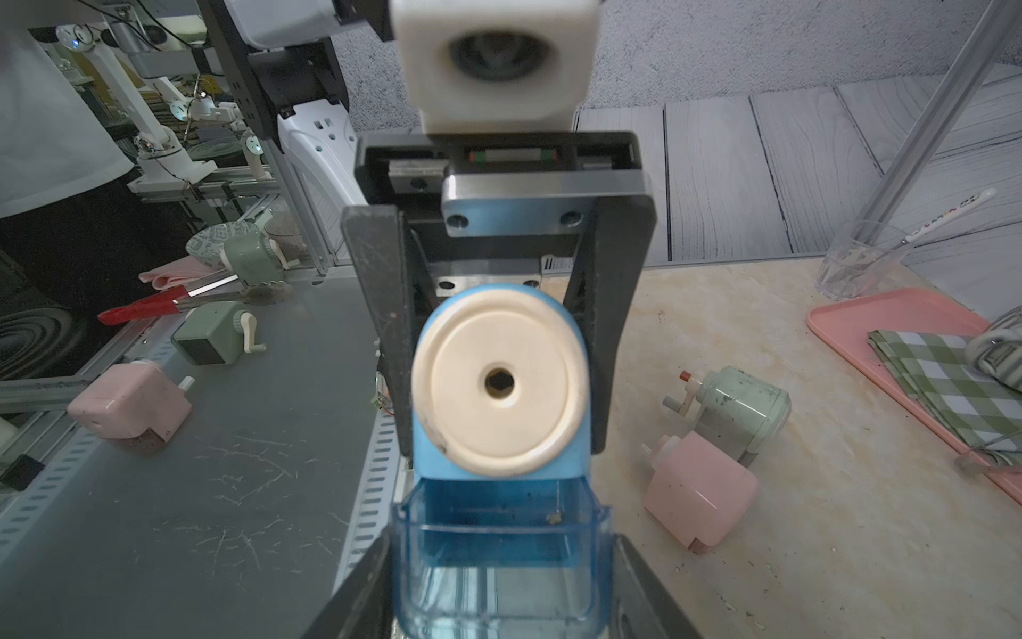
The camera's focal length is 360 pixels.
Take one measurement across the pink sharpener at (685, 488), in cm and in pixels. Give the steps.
Physical size ≈ 7.9 cm
Edge pixels: (658, 519), (720, 450)
Size in pixels = √((720 - 658)² + (519 - 450)²) = 93 px
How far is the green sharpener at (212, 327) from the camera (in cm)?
48.9
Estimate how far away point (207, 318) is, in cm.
48.9
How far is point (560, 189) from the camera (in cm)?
10.4
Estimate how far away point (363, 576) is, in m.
0.077
